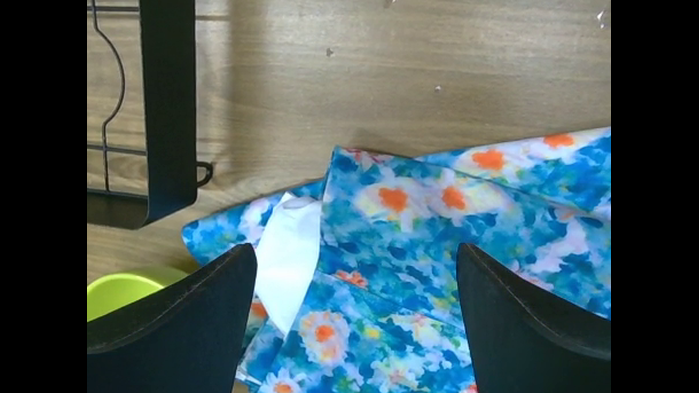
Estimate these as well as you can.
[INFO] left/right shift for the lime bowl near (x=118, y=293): 0.175 meters left
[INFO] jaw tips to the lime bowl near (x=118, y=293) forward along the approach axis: 0.072 meters
